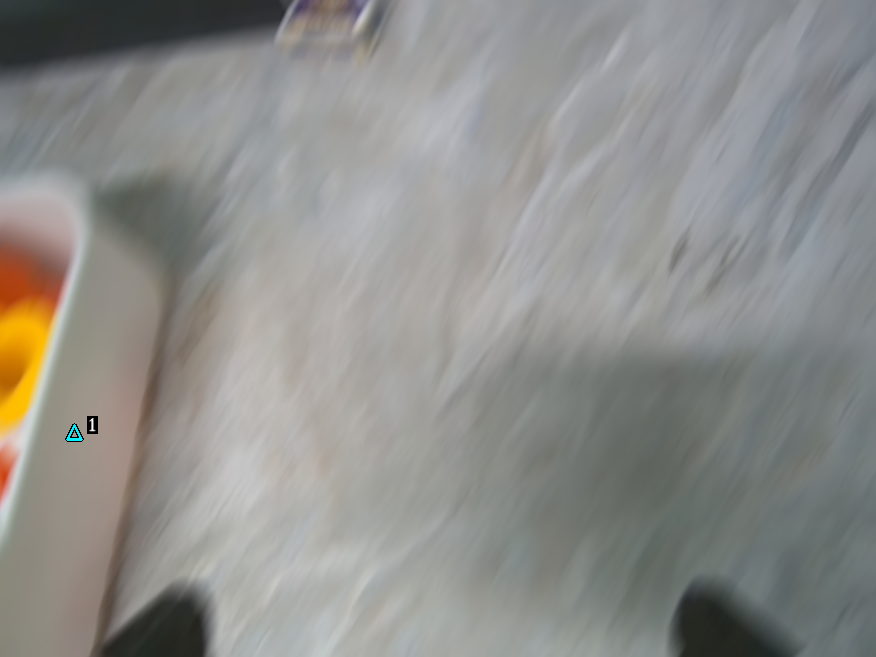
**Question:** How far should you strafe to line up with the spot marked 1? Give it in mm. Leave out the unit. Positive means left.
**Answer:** +153

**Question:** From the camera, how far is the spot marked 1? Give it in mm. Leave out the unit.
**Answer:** 211

